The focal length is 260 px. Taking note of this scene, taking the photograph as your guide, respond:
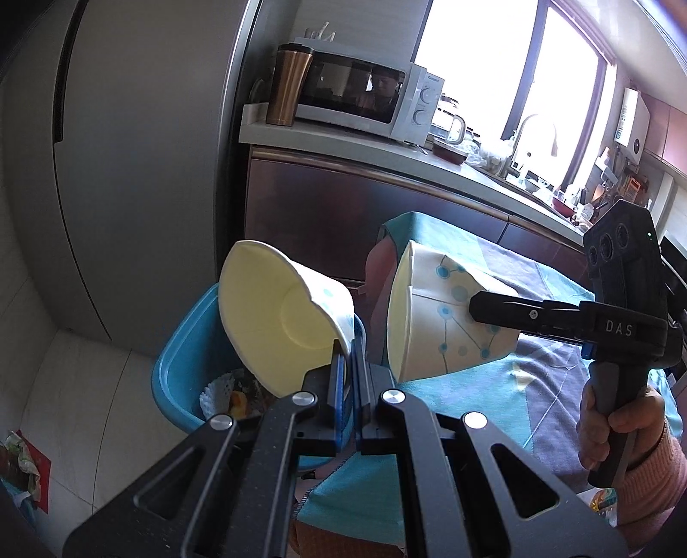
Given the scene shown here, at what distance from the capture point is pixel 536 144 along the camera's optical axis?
0.968 meters

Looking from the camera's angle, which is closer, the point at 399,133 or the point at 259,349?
the point at 259,349

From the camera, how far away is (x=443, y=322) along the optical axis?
0.465 feet

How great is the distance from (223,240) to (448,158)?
744 mm

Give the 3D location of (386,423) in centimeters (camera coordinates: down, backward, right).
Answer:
(4.5, -7.3, 1.3)

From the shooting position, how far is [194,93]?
32.9 centimetres

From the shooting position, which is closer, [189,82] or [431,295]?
[431,295]

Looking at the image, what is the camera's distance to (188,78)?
306 mm

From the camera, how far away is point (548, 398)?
0.666 ft

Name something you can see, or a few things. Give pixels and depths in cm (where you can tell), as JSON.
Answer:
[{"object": "paper cup", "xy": [274, 326], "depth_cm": 15.3}, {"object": "microwave", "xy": [360, 97], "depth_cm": 60.9}, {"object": "copper tumbler", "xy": [287, 86], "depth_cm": 46.7}, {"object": "blue bin", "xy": [180, 365], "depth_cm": 22.6}, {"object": "fridge", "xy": [128, 171]}]

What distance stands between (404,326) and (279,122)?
571mm

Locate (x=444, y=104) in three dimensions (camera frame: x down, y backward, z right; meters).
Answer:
(-0.693, -0.835, 0.392)

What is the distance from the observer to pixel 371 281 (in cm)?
59.1

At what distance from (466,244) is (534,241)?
524 mm

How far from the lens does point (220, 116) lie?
37.2 cm

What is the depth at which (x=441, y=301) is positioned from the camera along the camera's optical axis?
5.83 inches

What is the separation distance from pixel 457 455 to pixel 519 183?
1492 millimetres

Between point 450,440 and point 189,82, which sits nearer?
point 450,440
